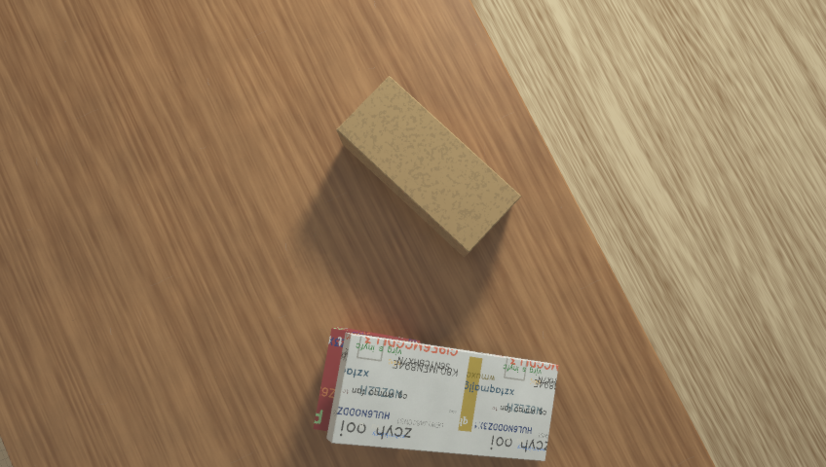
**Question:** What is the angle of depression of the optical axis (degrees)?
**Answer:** about 83°

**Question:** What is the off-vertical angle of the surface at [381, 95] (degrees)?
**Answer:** about 90°

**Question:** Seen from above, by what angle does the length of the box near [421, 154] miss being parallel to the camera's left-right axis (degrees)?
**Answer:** about 43°

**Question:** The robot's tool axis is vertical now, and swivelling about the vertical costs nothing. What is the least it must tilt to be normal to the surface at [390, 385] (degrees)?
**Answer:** about 23°

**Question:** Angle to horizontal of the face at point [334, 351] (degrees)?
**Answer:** about 0°

